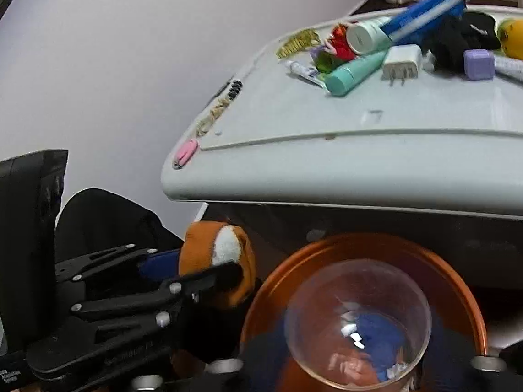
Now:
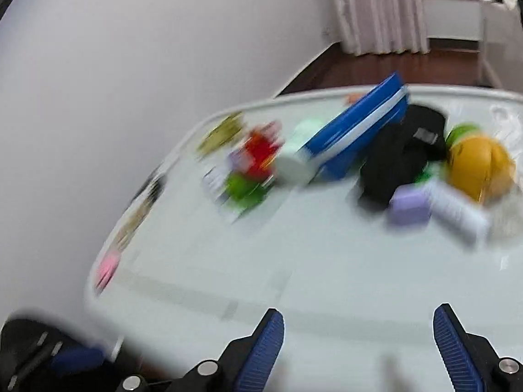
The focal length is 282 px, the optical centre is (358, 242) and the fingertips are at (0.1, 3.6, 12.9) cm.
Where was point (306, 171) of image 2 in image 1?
[385, 48]
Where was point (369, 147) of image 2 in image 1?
[435, 32]
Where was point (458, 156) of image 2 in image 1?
[509, 32]
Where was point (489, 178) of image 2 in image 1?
out of view
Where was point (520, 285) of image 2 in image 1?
out of view
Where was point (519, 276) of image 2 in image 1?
out of view
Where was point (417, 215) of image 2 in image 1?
[486, 63]
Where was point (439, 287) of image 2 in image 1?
[510, 112]
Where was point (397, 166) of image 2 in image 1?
[461, 43]
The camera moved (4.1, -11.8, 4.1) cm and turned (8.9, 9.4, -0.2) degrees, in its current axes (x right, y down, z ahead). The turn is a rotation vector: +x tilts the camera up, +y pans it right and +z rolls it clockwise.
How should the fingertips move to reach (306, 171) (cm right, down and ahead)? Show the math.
Match in image 1: (385, 48)
Lens distortion: too large to triangulate
Depth ≈ 28.4 cm
Right of the camera ≈ -5.4 cm
Down from the camera ≈ -7.4 cm
From the fingertips = (right, down, depth) − fingertips = (-5.4, -7.4, 28.4) − (0.1, 3.6, 12.9) = (-5.5, -11.0, 15.5) cm
Between the fingers? no
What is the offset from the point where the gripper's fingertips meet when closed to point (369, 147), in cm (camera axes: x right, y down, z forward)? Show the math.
Match in image 1: (435, 32)
Lens distortion: too large to triangulate
Depth ≈ 26.0 cm
Right of the camera ≈ 1.1 cm
Down from the camera ≈ -9.1 cm
From the fingertips = (right, down, depth) − fingertips = (1.1, -9.1, 26.0) − (0.1, 3.6, 12.9) = (1.0, -12.7, 13.1) cm
Between the fingers? no
